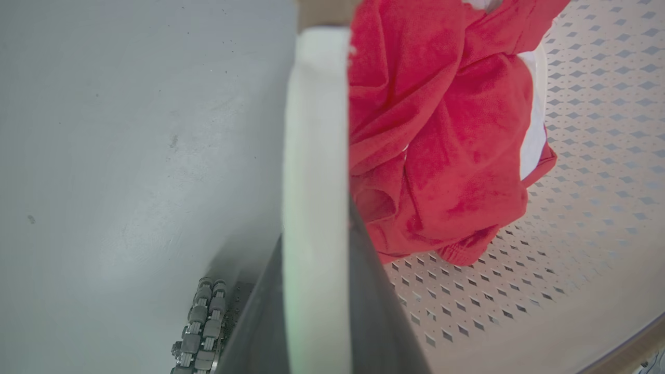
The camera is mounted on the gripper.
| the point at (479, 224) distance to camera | 199 mm |
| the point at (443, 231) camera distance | 194 mm |
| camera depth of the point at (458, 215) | 191 mm |
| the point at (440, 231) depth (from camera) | 194 mm |
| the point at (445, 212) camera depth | 188 mm |
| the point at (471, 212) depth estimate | 192 mm |
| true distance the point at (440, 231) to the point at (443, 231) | 3 mm |
